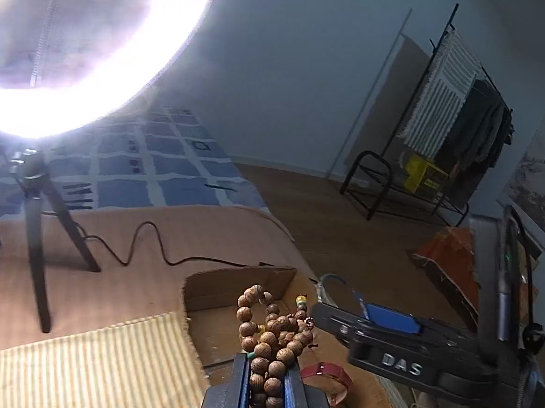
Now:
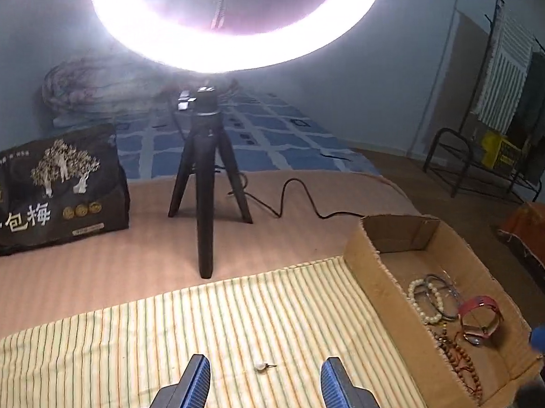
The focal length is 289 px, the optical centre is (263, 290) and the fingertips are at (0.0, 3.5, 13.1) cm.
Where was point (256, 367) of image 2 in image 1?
out of view
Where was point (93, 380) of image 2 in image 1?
out of view
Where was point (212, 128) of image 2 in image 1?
[38, 191]
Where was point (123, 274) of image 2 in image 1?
out of view
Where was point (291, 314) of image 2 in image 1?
[108, 376]
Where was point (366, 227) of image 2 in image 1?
[188, 286]
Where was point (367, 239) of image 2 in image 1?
[180, 304]
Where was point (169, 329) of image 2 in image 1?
[7, 384]
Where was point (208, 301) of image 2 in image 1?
[39, 359]
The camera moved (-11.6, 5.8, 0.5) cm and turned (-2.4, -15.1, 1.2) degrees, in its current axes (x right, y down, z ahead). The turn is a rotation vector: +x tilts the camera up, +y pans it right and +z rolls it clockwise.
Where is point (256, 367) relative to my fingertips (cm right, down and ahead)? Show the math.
Same point in image 1: out of view, so can't triangulate
Depth ≈ 25.0 cm
Right of the camera ≈ -0.5 cm
Down from the camera ≈ 6.9 cm
From the fingertips = (right, down, depth) - fingertips = (-0.5, 6.9, 25.0) - (0.0, 3.5, 13.1) = (-0.5, 3.4, 11.9) cm
Between the fingers? no
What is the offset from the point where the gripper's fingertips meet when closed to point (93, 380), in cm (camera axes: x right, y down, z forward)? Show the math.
Same point in image 1: out of view, so can't triangulate
Depth ≈ 21.7 cm
Right of the camera ≈ -15.2 cm
Down from the camera ≈ 8.1 cm
From the fingertips = (right, down, depth) - fingertips = (-15.2, 8.1, 21.7) - (0.0, 3.5, 13.1) = (-15.2, 4.6, 8.6) cm
Between the fingers? no
